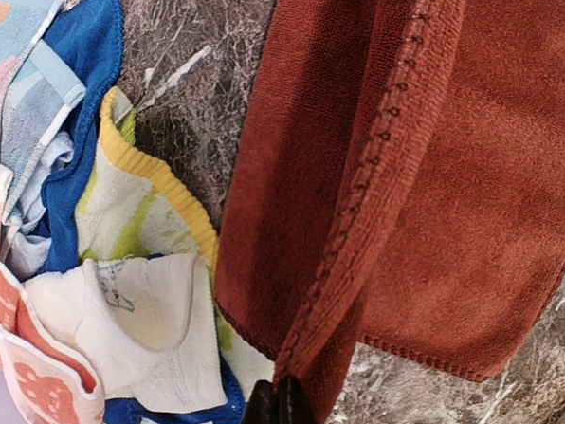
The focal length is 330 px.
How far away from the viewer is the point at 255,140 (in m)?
0.136

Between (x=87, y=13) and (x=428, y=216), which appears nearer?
(x=428, y=216)

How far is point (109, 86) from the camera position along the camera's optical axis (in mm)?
160

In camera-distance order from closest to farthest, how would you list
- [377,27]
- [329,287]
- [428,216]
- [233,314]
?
[329,287] < [377,27] < [428,216] < [233,314]

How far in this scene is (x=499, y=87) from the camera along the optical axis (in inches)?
4.15

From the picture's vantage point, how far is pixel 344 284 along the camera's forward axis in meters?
0.080

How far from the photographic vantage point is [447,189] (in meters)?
0.122

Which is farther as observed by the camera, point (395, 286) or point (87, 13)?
point (87, 13)

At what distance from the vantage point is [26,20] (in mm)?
155

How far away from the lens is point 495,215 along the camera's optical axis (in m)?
0.117

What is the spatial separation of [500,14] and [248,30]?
0.375 ft

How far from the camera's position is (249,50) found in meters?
0.141

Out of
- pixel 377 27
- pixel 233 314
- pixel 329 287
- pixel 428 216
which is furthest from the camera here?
pixel 233 314

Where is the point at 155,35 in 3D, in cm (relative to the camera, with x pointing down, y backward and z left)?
(-10.0, -15.5, 7.0)

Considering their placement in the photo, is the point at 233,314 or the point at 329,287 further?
the point at 233,314

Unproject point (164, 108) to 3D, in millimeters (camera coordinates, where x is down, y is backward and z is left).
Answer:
(-56, -162, 64)

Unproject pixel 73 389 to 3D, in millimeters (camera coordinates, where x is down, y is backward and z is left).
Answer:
(117, -161, 137)

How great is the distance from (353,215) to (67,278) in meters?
0.183

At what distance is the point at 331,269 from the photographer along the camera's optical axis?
0.257 feet

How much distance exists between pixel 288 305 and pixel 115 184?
0.339 ft

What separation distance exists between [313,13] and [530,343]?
0.188m

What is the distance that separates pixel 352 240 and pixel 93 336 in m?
0.178

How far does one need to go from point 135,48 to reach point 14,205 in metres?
0.136
